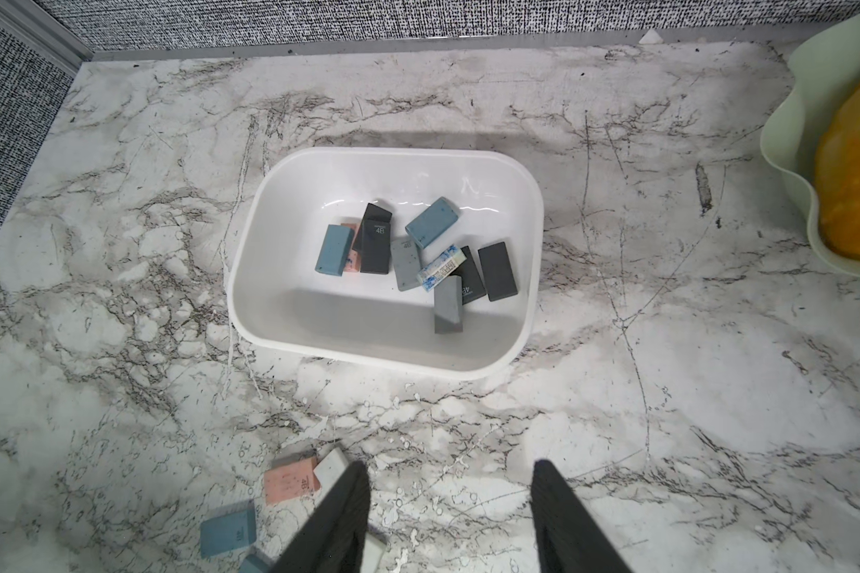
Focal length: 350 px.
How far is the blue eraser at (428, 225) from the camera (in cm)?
32.2
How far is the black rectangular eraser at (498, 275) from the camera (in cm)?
29.2
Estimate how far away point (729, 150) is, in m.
0.308
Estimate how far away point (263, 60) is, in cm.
45.2
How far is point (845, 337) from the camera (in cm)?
25.6
